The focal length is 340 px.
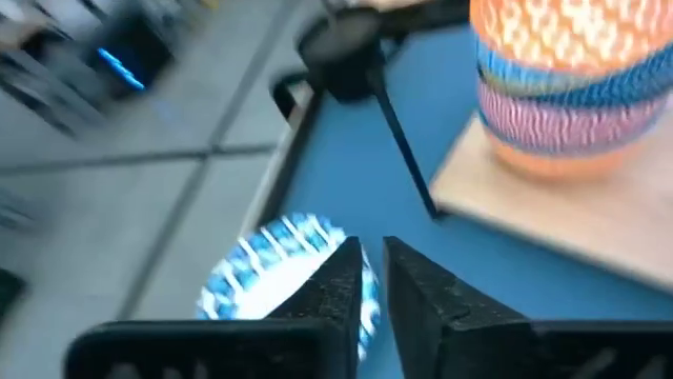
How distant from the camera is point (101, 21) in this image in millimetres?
2694

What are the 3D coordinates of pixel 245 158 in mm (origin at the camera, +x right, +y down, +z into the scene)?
(-565, -207, 2050)

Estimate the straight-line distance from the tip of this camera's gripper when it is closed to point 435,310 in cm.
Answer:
4.9

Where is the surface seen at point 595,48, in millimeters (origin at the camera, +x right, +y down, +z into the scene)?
(135, -76, 177)

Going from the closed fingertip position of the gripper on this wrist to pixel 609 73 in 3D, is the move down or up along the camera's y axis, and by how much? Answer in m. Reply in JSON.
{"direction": "up", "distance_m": 0.082}

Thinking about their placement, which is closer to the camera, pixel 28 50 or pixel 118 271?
pixel 118 271

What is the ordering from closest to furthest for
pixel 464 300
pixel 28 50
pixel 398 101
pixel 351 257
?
pixel 464 300, pixel 351 257, pixel 398 101, pixel 28 50

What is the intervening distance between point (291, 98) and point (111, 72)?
312.2 centimetres

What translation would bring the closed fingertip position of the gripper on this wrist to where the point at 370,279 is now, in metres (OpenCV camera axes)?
(0.017, 0.056, 0.185)

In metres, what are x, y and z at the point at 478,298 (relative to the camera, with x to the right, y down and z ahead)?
(0.027, 0.021, 0.067)

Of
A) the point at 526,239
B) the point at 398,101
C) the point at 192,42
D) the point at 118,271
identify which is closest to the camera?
the point at 526,239

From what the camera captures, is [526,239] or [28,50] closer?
[526,239]

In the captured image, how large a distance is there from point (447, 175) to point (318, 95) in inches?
11.37

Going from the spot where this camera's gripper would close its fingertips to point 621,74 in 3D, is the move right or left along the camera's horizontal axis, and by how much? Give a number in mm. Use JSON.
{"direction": "right", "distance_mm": 137}

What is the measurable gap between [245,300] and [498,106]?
29.9 cm

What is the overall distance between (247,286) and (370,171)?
0.197 m

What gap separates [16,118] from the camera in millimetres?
3268

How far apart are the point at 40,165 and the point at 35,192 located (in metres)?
0.369

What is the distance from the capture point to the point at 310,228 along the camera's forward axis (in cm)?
35.2

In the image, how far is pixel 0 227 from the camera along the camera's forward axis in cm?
268.5

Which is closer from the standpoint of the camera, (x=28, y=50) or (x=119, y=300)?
(x=119, y=300)

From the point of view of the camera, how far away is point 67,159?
296.7cm

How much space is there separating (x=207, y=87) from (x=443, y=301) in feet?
10.099

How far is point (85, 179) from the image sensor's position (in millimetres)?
2721

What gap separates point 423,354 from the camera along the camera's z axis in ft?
0.223

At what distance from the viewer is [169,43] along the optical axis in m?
3.216

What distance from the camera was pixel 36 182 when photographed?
2.937 m
